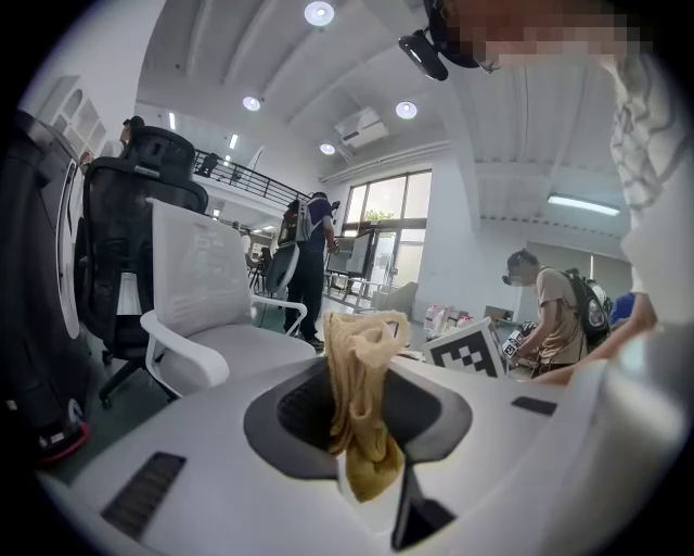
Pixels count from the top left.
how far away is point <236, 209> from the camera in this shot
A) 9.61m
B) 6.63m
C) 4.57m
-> C
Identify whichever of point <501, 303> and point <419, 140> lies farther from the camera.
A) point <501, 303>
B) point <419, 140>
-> B
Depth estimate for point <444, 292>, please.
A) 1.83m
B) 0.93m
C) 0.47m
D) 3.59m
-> D
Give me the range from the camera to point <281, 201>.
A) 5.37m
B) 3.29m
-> A
